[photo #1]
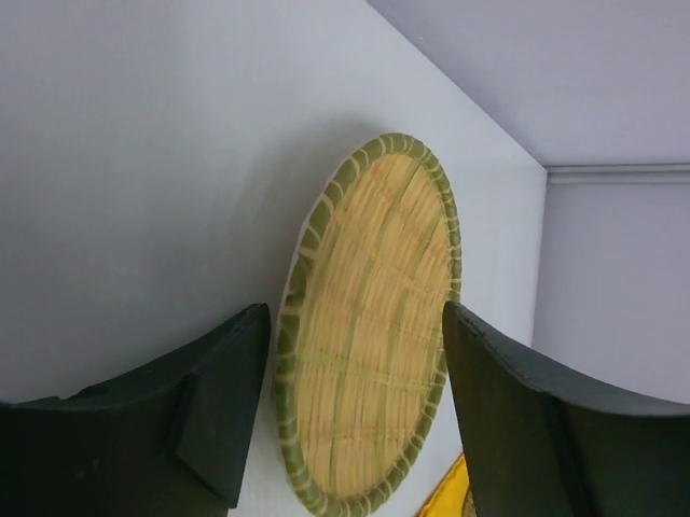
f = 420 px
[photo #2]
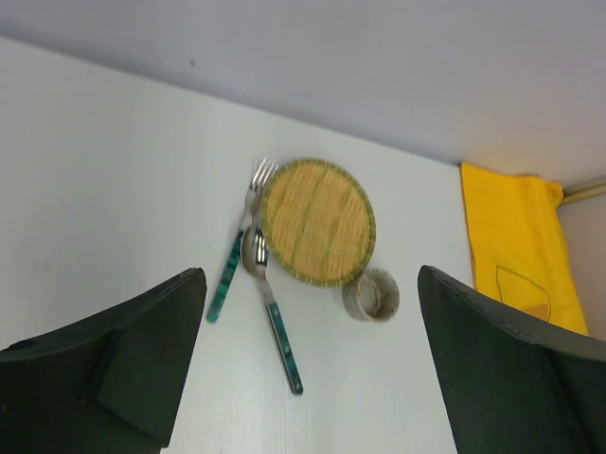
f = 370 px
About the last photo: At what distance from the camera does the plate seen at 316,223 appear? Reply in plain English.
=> The z-distance from the camera to the plate seen at 316,223 is 50.9 centimeters.
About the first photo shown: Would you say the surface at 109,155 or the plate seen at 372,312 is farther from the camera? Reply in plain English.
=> Between the plate seen at 372,312 and the surface at 109,155, the one that lies farther from the camera is the plate seen at 372,312.
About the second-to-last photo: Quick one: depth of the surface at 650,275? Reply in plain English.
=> The surface at 650,275 has a depth from the camera of 69.8 centimeters.
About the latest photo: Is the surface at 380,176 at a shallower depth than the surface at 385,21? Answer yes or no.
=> No
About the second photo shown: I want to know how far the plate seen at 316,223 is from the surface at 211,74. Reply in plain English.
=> The segment joining the plate seen at 316,223 and the surface at 211,74 has a length of 23.4 centimeters.
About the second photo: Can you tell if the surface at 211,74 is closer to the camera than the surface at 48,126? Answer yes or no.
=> No
